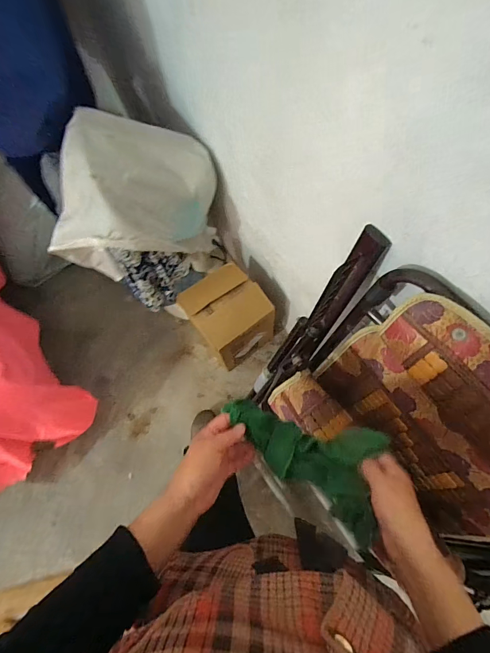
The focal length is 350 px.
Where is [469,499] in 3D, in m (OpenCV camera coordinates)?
(0.385, 0.297, 0.595)

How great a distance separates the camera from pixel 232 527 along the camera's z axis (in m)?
0.830

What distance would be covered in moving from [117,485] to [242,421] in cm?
99.0

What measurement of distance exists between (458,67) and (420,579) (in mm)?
493

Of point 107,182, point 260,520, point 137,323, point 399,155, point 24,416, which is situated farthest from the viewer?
point 137,323

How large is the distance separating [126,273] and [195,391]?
581 mm

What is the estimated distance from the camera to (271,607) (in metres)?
0.249

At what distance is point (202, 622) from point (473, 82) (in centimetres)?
48.1

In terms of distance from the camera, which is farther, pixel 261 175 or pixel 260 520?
pixel 260 520

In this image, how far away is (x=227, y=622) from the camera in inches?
8.69

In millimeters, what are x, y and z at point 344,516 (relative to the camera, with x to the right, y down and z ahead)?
(132, 251, 460)

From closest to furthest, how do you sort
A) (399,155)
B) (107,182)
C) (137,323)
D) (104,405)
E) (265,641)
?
(265,641), (399,155), (107,182), (104,405), (137,323)

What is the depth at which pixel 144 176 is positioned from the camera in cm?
82.4

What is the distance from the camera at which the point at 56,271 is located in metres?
1.464

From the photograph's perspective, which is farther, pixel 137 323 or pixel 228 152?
pixel 137 323

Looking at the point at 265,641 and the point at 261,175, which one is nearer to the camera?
the point at 265,641

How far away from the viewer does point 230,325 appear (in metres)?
1.070

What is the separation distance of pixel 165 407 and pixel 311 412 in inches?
32.35

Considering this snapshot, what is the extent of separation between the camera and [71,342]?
4.626 feet

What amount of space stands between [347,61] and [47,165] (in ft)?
3.117

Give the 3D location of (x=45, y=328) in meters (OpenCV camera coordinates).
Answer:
(-0.853, 0.009, 1.478)

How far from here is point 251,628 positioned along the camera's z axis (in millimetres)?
219

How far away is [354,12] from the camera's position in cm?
37.4
